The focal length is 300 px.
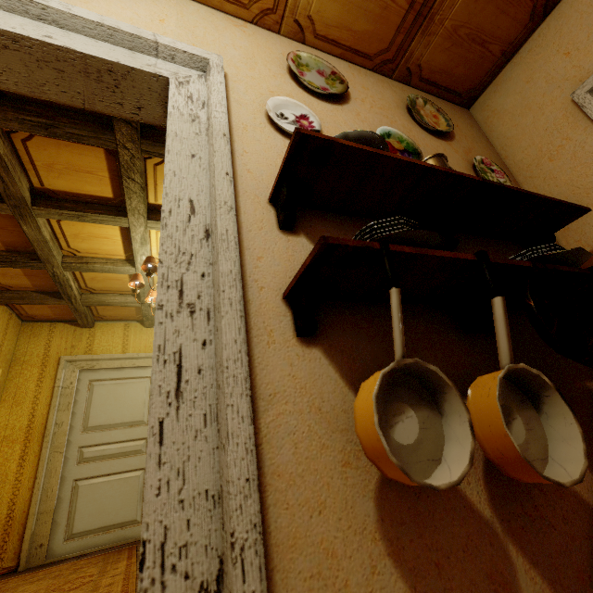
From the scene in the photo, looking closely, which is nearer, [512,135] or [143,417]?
[512,135]

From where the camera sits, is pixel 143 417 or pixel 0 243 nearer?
pixel 0 243

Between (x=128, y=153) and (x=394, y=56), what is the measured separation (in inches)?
77.4

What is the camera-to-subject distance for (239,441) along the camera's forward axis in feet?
2.03

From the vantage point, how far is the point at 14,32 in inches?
39.6

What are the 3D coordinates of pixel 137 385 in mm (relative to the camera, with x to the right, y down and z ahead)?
(-2376, 1337, 4434)

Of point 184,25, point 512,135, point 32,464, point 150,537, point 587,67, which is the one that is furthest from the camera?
point 32,464

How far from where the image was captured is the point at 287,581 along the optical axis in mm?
586

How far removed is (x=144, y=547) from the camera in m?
0.53

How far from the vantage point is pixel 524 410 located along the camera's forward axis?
2.70 feet

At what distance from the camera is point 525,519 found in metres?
0.84

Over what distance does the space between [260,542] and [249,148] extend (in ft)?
4.01

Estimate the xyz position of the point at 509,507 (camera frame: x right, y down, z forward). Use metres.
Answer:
(0.60, 0.60, 0.84)

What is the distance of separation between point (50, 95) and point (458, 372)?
6.15 ft

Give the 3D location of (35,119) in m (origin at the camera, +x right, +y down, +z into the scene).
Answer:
(-1.65, -1.12, 1.88)

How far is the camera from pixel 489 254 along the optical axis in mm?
1453

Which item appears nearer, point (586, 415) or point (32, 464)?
point (586, 415)

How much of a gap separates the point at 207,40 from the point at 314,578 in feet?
6.78

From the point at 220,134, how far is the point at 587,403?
5.76 feet

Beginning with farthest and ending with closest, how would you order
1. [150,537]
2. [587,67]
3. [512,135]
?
1. [512,135]
2. [587,67]
3. [150,537]

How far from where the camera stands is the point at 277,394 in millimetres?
754

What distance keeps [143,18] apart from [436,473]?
204cm

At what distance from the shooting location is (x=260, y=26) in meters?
1.73
